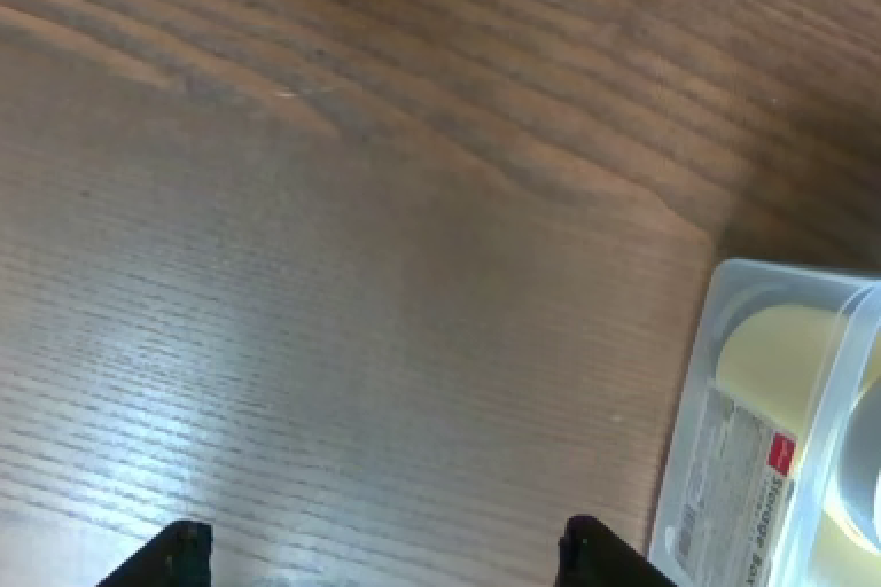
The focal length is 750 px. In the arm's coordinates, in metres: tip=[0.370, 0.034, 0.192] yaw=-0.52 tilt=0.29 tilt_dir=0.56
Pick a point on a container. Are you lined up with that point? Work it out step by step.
Container: at (758, 443)
Where the gripper would land: (293, 276)
Gap right in the image ≈ 0.156 m
Gap up in the image ≈ -0.049 m
Image right, in the arm's axes = (cos(yaw), sin(yaw)) = (cos(-0.52), sin(-0.52)) = (0.868, -0.497)
Image up, in the arm's axes = (-sin(yaw), cos(yaw)) = (0.497, 0.868)
Move = gap right × image right + gap up × image up = 0.156 × (0.868, -0.497) + (-0.049) × (0.497, 0.868) = (0.111, -0.120) m
Target = tip + move = (0.370, 0.034) + (0.111, -0.120) = (0.481, -0.086) m
Length of the move = √(0.111² + (-0.120)²) = 0.163 m
Lined up (within 0.02 m)? 0.163 ≥ 0.02, so no
